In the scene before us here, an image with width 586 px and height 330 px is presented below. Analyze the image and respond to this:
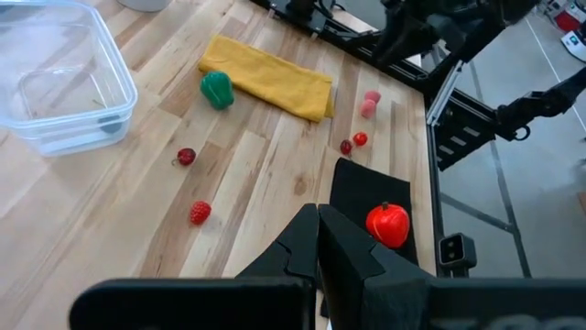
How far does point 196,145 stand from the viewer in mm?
416

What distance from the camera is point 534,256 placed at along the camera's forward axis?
1.98 meters

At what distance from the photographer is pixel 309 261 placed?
64 mm

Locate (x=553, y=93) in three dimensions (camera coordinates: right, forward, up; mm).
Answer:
(598, 678, 172)

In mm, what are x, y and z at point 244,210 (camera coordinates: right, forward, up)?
(-67, 395, -57)

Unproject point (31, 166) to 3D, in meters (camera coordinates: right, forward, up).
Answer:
(-0.289, 0.322, 0.001)

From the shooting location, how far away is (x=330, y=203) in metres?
0.45

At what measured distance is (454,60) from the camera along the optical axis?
25.83 inches

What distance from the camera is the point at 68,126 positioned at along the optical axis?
0.945 ft

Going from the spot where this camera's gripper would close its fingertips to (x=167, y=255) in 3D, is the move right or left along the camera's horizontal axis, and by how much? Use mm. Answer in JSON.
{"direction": "left", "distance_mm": 153}

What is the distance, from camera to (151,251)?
0.33 m

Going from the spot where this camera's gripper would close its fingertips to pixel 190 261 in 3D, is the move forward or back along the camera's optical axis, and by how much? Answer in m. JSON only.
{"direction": "forward", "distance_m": 0.228}

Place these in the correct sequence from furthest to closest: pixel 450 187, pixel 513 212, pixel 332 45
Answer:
pixel 513 212 → pixel 450 187 → pixel 332 45

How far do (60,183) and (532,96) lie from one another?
0.93 metres

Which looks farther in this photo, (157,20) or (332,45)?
(332,45)

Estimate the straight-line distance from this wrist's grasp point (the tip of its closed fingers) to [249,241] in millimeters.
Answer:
285

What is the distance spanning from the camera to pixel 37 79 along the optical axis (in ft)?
1.22

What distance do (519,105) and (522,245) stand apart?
1743mm

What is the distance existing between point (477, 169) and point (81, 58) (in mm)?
2489

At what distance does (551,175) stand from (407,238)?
307.9cm

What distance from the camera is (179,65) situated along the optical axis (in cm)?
47.6

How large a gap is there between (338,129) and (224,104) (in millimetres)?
211

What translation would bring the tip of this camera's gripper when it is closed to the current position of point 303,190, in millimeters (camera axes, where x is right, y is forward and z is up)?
(3, 339, -15)

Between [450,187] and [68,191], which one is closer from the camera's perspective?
[68,191]

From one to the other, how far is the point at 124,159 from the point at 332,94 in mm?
392

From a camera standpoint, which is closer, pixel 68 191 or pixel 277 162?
pixel 68 191

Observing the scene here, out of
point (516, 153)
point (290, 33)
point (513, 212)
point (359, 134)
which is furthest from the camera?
point (516, 153)
